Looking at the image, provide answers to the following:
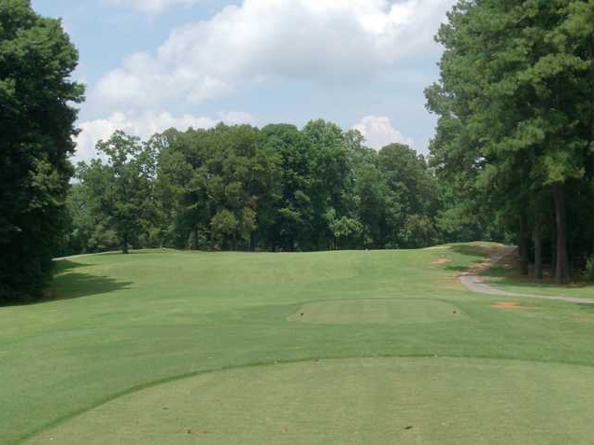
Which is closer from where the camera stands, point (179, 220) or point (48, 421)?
point (48, 421)

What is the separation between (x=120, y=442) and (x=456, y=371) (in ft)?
19.9

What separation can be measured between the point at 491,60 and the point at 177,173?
45941 mm

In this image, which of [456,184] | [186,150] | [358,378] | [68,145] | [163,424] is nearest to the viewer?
[163,424]

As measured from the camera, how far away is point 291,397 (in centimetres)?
955

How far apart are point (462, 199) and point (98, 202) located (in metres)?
33.2

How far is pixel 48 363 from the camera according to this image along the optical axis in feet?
42.4

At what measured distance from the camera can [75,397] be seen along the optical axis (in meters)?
9.89

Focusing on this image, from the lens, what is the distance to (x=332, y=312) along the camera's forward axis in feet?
67.0

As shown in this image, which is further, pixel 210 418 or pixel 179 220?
pixel 179 220

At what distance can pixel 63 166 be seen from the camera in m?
37.2

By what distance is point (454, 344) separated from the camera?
13739 millimetres

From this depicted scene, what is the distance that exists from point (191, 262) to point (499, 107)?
2743 cm

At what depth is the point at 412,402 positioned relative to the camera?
9002 millimetres

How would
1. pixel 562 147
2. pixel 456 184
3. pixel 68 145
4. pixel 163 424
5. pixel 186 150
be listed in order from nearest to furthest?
pixel 163 424
pixel 562 147
pixel 68 145
pixel 456 184
pixel 186 150

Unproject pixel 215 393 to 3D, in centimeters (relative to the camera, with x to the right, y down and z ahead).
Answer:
(-128, 268, 1004)

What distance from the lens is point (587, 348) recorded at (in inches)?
525

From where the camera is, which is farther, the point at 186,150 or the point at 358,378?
the point at 186,150

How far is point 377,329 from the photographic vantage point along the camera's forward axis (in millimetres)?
16191

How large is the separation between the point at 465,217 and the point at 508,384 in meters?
37.6

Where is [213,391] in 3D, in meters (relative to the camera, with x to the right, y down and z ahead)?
(-1.33, 2.69, 10.18)

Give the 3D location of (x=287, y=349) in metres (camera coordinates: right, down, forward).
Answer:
(-0.21, 2.71, 13.66)

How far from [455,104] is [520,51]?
10.3 m
